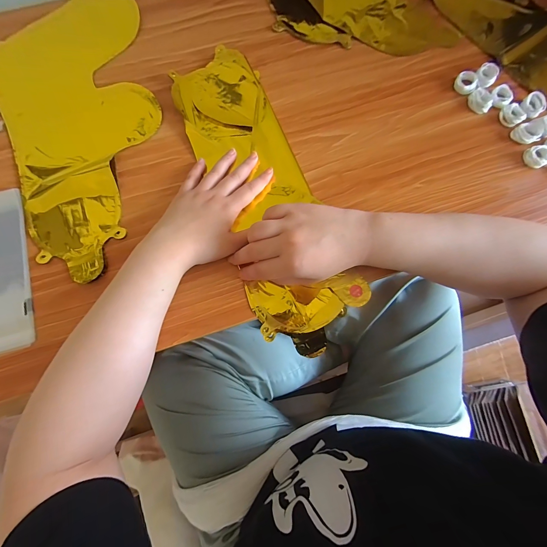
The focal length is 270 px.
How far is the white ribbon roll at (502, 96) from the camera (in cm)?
38.1
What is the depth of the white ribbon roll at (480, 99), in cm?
37.9
